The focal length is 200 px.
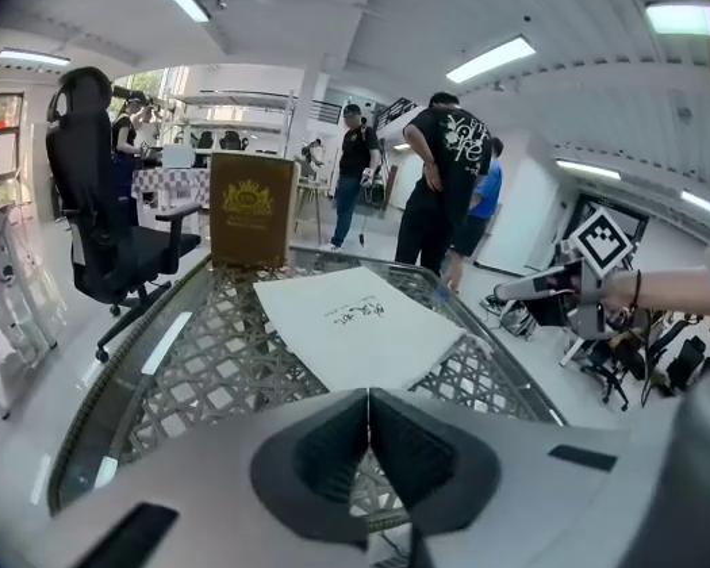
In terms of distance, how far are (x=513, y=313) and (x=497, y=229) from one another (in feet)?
8.141

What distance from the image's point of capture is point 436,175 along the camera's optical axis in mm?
975

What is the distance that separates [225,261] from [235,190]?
15.1 centimetres

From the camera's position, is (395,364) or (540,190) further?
(540,190)

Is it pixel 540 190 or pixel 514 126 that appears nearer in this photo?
pixel 514 126

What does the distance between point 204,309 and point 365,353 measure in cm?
25.8

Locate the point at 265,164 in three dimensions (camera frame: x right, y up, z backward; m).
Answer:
(-0.163, 0.217, -0.327)

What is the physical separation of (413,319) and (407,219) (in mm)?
966

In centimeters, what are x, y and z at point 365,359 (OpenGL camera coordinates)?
(1.3, -9.8, -25.5)

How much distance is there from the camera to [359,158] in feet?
7.155

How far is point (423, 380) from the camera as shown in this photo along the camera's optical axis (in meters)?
0.263

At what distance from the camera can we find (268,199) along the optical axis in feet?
1.177

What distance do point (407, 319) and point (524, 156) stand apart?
4530 millimetres

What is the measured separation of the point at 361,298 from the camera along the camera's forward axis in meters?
0.376

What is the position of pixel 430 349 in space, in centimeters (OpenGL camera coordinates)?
(11.0, -9.6, -27.6)

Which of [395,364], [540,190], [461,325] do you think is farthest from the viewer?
[540,190]

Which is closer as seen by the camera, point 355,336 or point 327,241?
point 355,336

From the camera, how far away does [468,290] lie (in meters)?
2.529

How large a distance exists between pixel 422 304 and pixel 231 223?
44.1 centimetres

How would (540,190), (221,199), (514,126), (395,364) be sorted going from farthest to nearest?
1. (540,190)
2. (514,126)
3. (221,199)
4. (395,364)

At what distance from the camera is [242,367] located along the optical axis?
0.721 ft

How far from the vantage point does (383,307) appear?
360 millimetres

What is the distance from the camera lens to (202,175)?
1585mm
